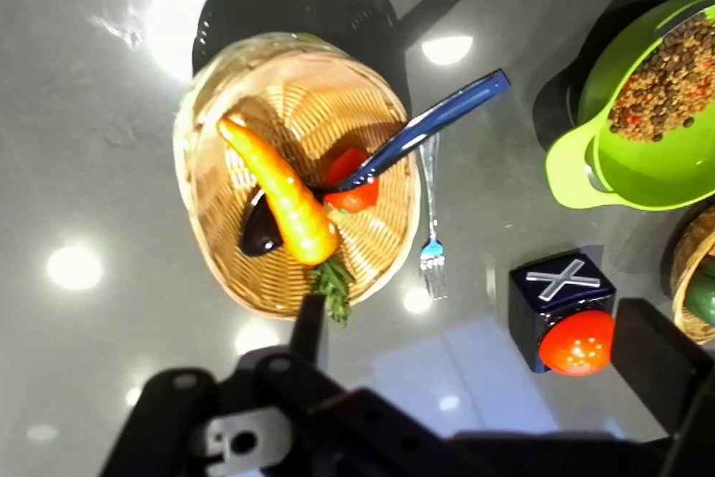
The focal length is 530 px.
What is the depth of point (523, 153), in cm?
53.2
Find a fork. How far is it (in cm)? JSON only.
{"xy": [432, 254], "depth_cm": 57.8}
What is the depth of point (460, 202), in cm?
54.8
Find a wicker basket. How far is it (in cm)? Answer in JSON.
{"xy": [374, 254], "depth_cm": 50.9}
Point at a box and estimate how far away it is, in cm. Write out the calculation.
Location: (556, 286)
Opposite edges: (511, 336), (593, 263)
Apparent size = sqrt((593 - 511)^2 + (336 - 263)^2) = 110 px
Actual size: about 13.1 cm
Distance = focal length * actual size / apparent size = 530 * 13.1 / 110 = 63.1 cm
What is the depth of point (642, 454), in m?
0.092
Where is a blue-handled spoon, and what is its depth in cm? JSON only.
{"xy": [447, 112], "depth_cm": 37.5}
